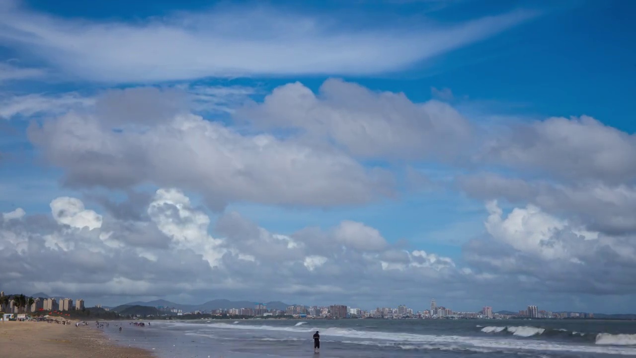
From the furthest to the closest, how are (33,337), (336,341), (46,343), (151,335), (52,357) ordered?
1. (151,335)
2. (336,341)
3. (33,337)
4. (46,343)
5. (52,357)

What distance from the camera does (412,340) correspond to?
2414 inches

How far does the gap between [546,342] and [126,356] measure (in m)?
44.7

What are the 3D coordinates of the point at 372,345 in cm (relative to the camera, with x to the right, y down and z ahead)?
(533, 1613, 5203)

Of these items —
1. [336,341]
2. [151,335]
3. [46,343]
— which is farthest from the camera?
[151,335]

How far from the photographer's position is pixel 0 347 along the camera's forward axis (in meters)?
31.9

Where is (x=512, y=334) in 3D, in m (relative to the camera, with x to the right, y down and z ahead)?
(28.82, 23.06, 79.62)

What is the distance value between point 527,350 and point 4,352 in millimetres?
38609

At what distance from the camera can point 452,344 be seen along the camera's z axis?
53.4 meters

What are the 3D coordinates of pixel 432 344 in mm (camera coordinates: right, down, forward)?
(11550, 16660, 54062)

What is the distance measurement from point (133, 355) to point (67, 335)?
32851mm

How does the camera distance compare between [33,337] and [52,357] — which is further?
[33,337]

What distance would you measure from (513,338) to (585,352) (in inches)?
918

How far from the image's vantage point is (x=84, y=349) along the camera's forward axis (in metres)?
36.9

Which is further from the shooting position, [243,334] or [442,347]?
[243,334]

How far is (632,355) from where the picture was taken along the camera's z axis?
42.4 m

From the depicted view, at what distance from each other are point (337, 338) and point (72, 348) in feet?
122

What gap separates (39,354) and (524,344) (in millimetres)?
43506

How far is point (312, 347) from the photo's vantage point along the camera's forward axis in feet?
156

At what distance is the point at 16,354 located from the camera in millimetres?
28375

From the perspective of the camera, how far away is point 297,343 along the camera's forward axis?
55156 mm

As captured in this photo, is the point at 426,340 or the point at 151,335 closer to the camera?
the point at 426,340

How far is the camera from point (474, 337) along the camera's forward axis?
6894cm
